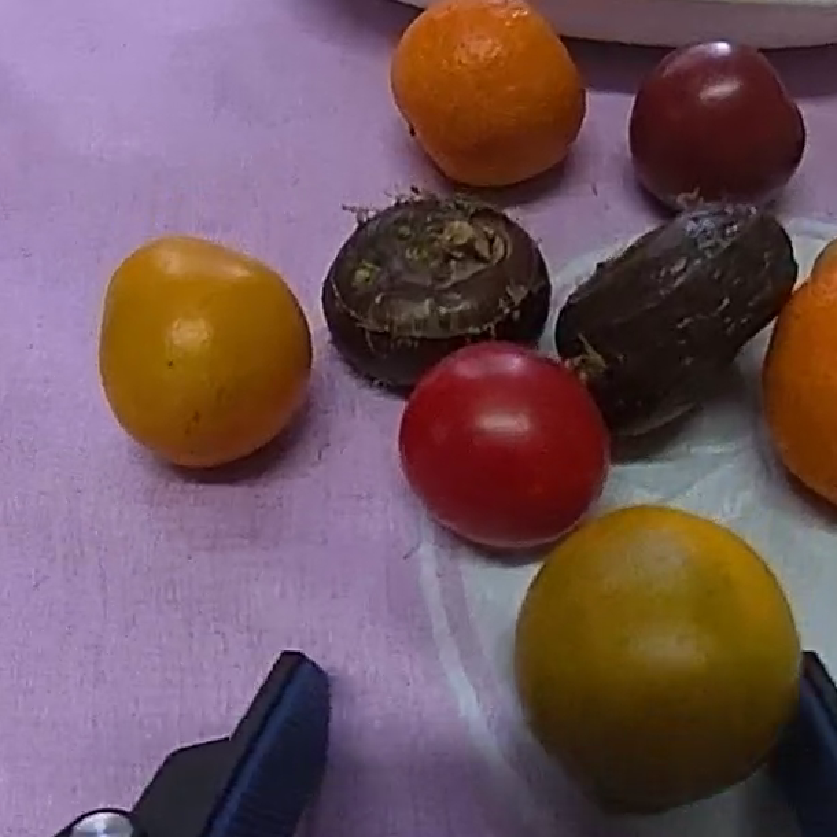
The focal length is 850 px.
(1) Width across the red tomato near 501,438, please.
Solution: About 0.032 m across.
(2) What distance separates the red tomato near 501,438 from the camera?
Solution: Around 0.122 m.
